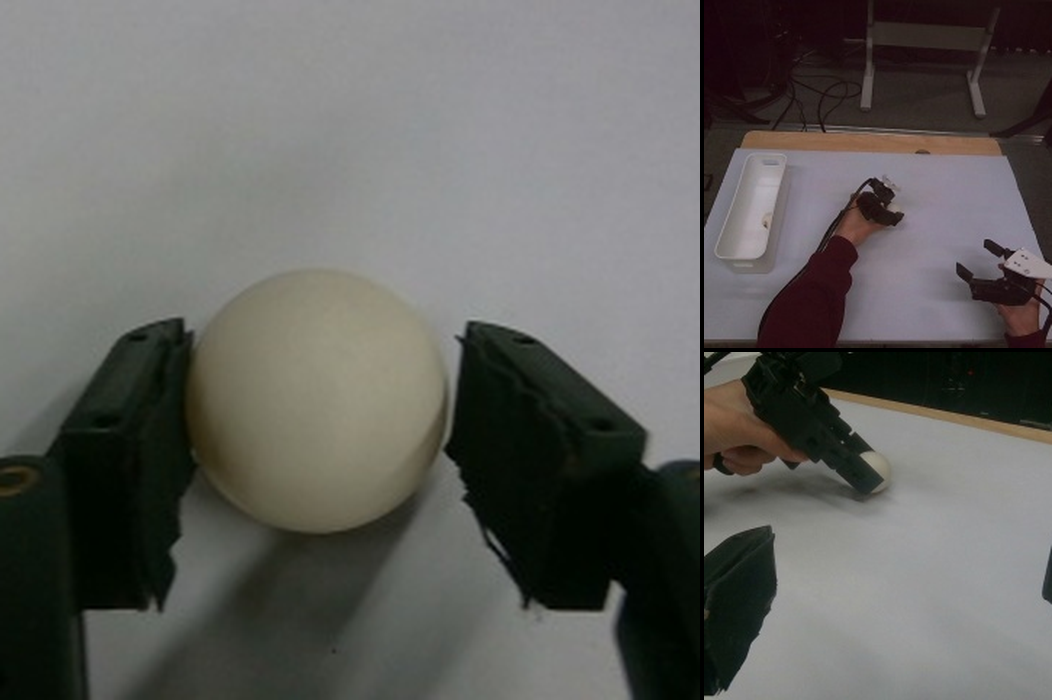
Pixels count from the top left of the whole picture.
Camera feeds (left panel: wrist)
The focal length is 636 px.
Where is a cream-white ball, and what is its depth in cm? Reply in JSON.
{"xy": [319, 397], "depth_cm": 7.2}
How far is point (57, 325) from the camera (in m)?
0.122
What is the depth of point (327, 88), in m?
0.149
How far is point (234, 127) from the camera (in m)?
0.143
